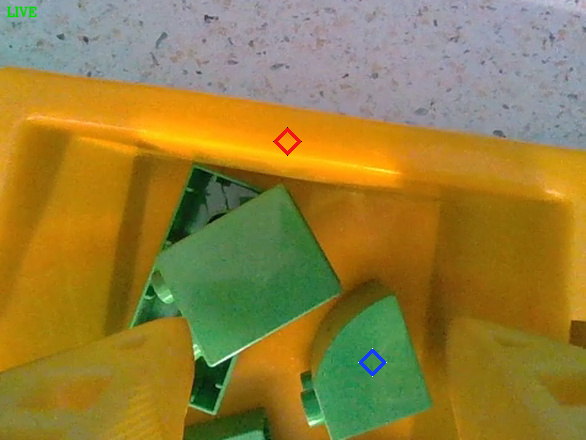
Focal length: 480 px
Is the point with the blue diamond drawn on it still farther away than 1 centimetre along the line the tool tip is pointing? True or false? True.
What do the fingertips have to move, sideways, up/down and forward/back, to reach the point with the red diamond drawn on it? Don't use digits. One centimetre to the left; four centimetres up; two centimetres forward.
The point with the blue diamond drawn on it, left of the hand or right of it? Right.
